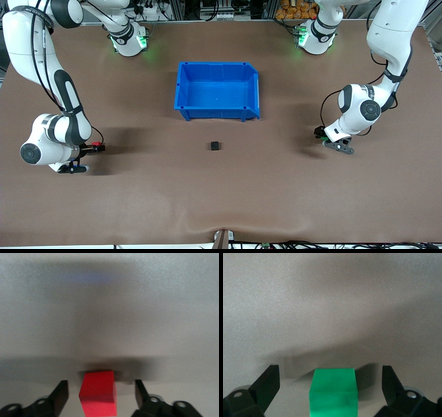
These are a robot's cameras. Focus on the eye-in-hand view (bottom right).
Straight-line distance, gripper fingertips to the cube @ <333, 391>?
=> Around 4 cm.
